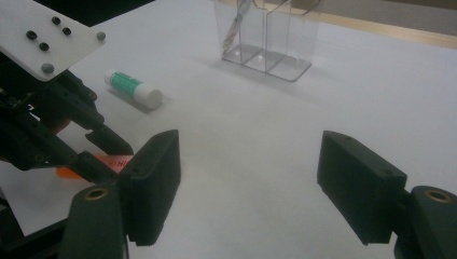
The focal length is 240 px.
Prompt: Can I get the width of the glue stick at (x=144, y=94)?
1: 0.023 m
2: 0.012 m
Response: 1

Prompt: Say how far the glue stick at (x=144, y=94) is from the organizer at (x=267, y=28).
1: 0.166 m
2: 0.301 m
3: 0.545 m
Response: 1

